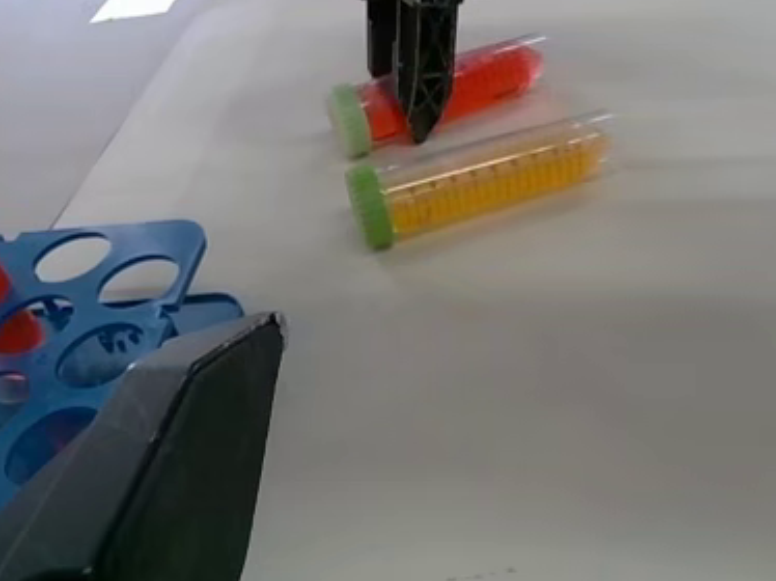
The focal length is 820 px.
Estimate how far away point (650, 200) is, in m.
0.37
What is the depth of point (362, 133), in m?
0.41
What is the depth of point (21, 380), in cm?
26.1
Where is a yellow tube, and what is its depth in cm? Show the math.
Location: (463, 183)
Edges: (354, 210), (604, 156)
Span in pixels = √((604 − 354)² + (210 − 156)²) = 256 px
Real span ≈ 11.7 cm
Distance = focal length × real span / span in pixels = 820 × 11.7 / 256 = 37.5 cm
